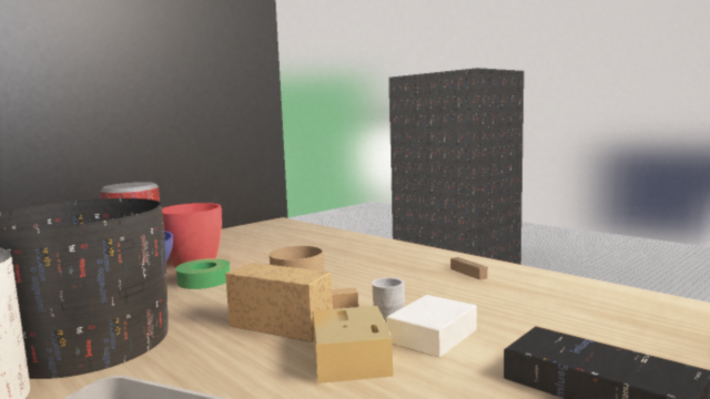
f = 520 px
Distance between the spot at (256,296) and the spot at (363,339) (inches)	5.2
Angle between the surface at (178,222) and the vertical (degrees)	2
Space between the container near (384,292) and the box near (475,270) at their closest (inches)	5.4
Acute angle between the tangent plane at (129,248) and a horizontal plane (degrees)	89
